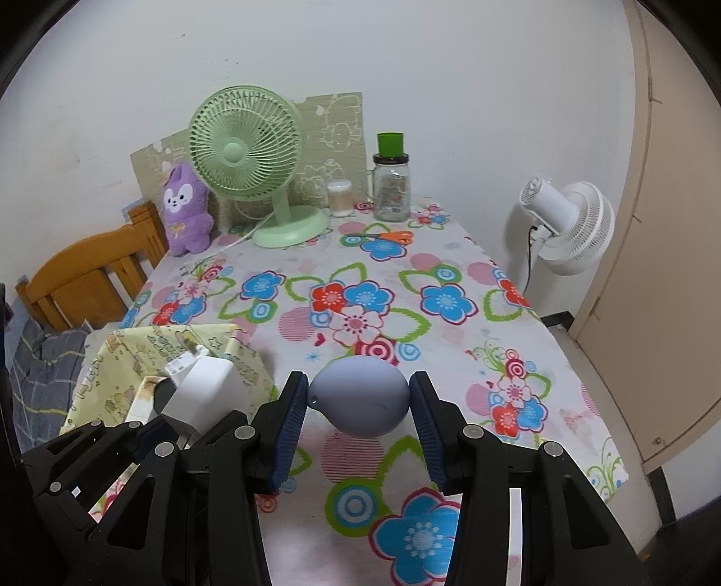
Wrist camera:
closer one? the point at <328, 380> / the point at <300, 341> the point at <328, 380>
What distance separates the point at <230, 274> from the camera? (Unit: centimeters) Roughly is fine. 48cm
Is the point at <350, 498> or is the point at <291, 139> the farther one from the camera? the point at <291, 139>
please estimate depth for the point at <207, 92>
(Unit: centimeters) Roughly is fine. 41cm
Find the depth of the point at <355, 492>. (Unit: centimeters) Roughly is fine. 20cm
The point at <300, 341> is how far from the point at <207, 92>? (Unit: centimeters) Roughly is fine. 60cm
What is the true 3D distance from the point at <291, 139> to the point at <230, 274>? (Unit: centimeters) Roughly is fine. 27cm
